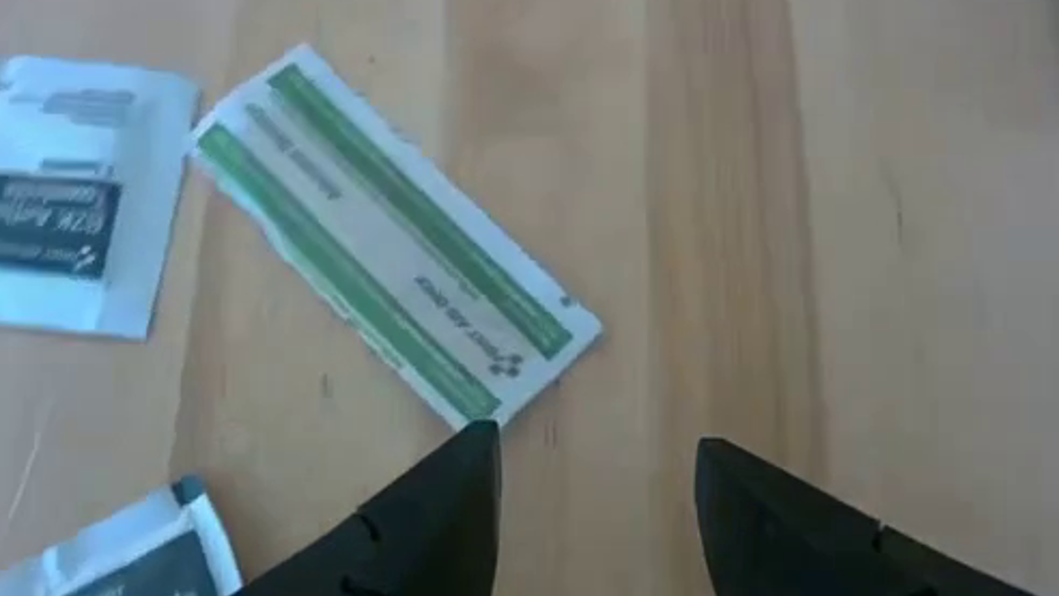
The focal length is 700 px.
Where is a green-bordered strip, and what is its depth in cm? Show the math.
Pixel: (446, 239)
Opposite edges: (276, 74), (559, 349)
Apparent size = √((559 - 276)² + (349 - 74)²) = 395 px
True size ≈ 8.4 cm
Depth = focal length × true size / apparent size = 700 × 8.4 / 395 = 14.9 cm
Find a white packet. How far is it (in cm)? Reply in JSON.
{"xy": [35, 231], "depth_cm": 13.8}
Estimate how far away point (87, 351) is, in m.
0.134
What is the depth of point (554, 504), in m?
0.130
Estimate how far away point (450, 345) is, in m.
0.136
